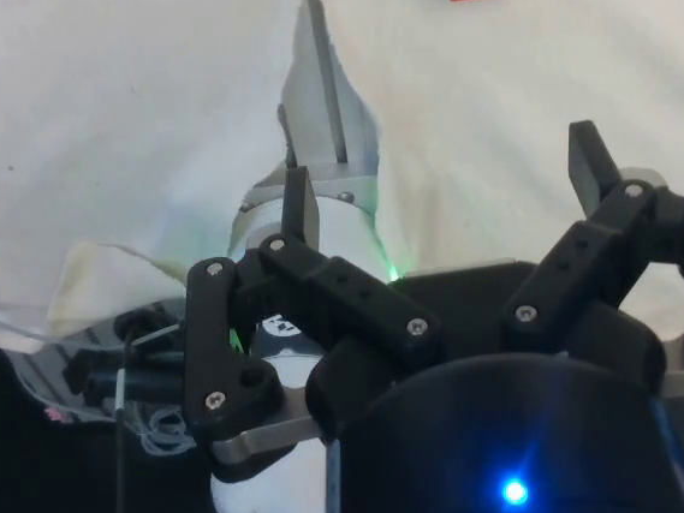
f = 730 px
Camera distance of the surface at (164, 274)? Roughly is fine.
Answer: The range from the camera to the surface at (164, 274) is 630 mm.
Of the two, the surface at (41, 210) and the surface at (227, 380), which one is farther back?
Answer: Of the pair the surface at (41, 210) and the surface at (227, 380), the one farther out is the surface at (41, 210).
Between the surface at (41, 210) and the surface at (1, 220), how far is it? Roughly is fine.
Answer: The 3D distance between the surface at (1, 220) and the surface at (41, 210) comes to 39 mm.
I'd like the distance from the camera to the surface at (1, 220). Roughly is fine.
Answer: The surface at (1, 220) lies at roughly 623 mm from the camera.
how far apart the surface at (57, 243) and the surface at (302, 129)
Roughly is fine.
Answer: A straight line from the surface at (57, 243) to the surface at (302, 129) would be 250 mm long.
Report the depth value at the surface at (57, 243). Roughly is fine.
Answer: The distance from the camera to the surface at (57, 243) is 641 mm.
